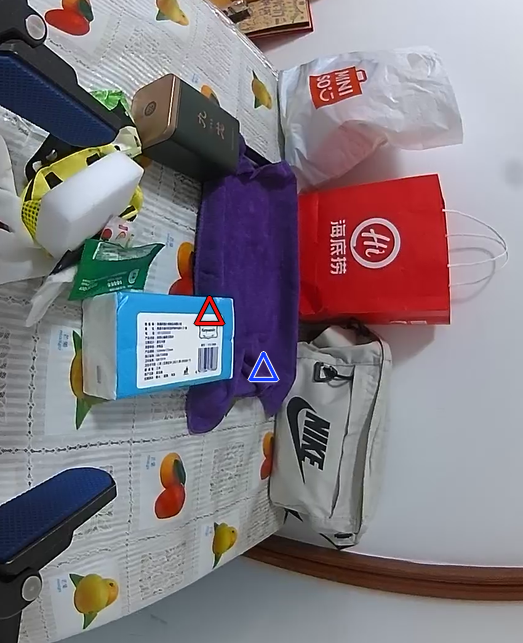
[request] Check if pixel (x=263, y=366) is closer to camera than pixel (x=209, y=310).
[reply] No
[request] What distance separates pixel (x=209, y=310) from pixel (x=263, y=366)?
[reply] 20.6 cm
